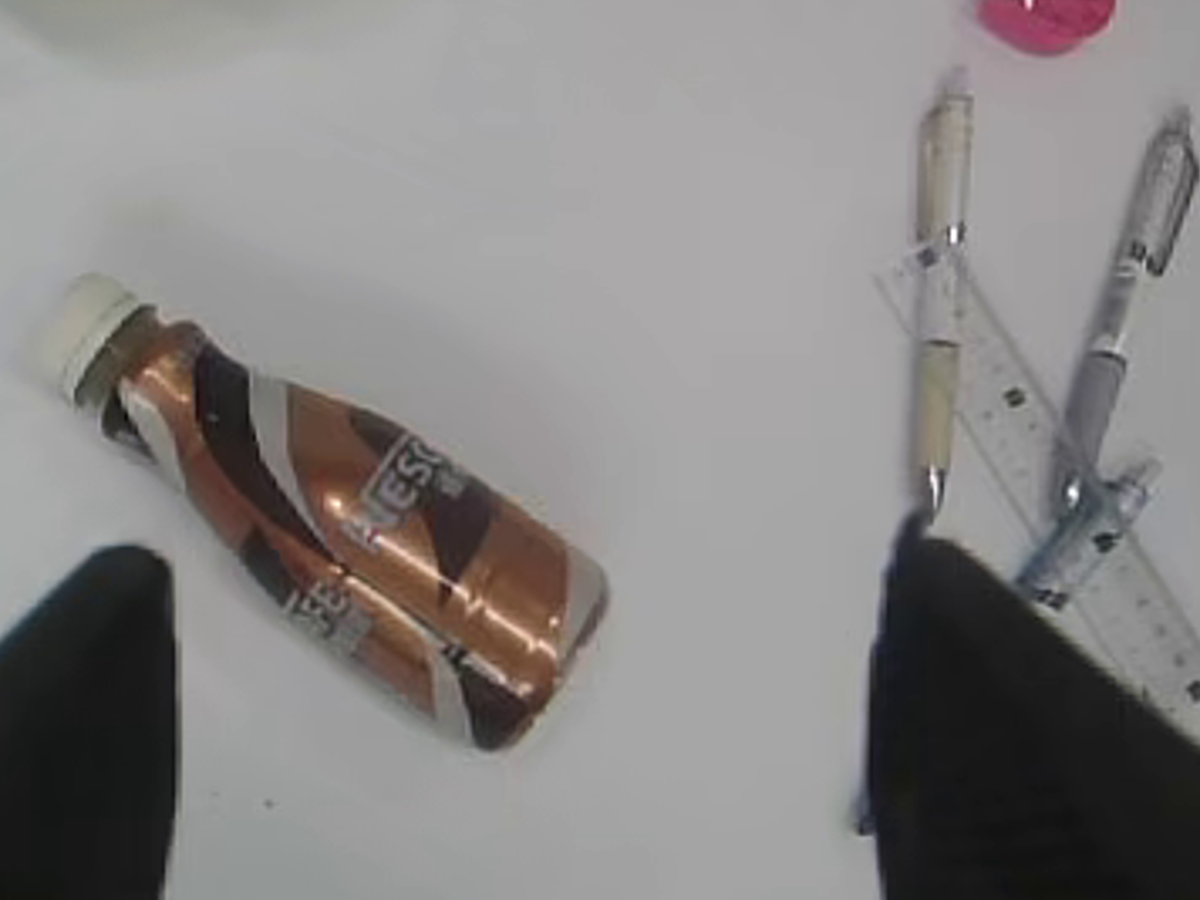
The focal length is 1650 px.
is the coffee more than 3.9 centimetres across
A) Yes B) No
A)
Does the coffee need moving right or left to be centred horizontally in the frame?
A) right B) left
A)
